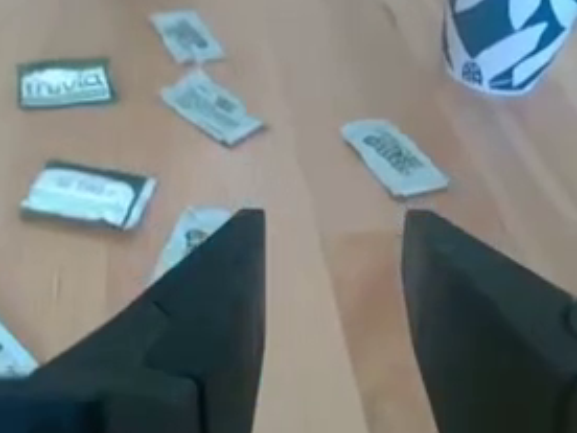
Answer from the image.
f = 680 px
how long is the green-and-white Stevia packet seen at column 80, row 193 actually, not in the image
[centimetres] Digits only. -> 5.2
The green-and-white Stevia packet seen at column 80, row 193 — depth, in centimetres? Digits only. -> 30.9
